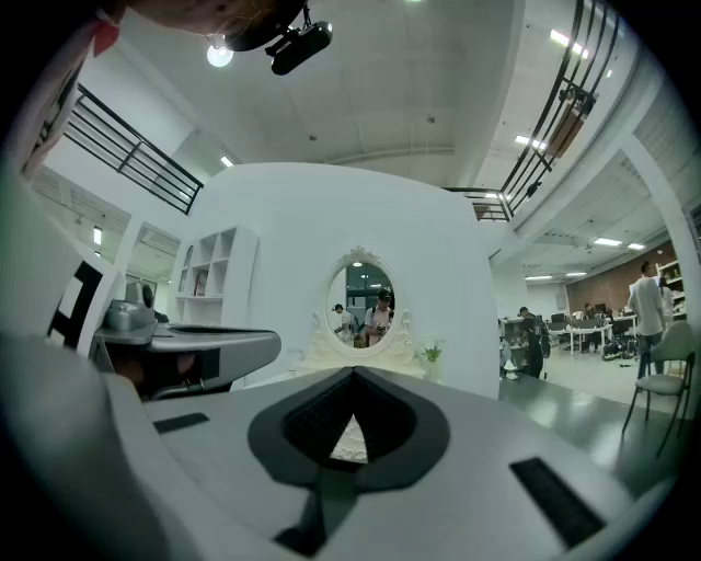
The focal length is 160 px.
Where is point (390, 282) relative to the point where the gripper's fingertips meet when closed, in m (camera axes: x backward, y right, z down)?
(-0.903, 0.227, -0.058)

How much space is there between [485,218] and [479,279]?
2.75 metres

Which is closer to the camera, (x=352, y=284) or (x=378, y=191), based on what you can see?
(x=352, y=284)

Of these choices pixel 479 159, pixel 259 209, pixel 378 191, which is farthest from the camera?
pixel 479 159

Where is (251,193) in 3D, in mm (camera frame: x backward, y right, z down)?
(-1606, -1217, -1051)

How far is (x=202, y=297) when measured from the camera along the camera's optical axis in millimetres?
1111

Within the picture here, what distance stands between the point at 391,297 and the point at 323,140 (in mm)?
4891

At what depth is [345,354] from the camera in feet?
3.09

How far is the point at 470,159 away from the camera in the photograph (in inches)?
134.07

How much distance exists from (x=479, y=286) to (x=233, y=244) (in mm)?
1817

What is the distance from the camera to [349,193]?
130.1 cm

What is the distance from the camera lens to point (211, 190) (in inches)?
75.25

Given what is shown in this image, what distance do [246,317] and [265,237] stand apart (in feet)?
2.39

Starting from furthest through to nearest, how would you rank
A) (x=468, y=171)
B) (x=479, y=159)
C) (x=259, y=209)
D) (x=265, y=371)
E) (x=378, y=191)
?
(x=468, y=171)
(x=479, y=159)
(x=259, y=209)
(x=378, y=191)
(x=265, y=371)

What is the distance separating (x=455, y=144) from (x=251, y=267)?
5635 mm

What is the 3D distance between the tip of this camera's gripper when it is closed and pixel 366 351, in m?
0.89

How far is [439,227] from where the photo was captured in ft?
3.51

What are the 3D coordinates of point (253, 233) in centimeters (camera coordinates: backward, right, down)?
(-133.9, -93.1, -45.0)

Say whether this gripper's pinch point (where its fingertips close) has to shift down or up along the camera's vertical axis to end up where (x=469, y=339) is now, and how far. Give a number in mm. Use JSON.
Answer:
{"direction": "down", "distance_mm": 287}

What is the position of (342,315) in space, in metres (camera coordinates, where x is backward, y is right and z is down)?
(-1.065, -0.084, 0.211)

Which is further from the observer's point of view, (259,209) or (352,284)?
(259,209)

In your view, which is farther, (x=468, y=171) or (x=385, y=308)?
(x=468, y=171)

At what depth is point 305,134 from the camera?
11.215 feet

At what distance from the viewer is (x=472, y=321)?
87.5cm

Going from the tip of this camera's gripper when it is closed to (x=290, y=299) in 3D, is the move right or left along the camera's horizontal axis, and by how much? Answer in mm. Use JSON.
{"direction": "left", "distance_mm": 467}

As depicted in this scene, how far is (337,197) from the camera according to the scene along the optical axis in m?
1.31

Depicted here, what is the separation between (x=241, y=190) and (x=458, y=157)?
543.5cm
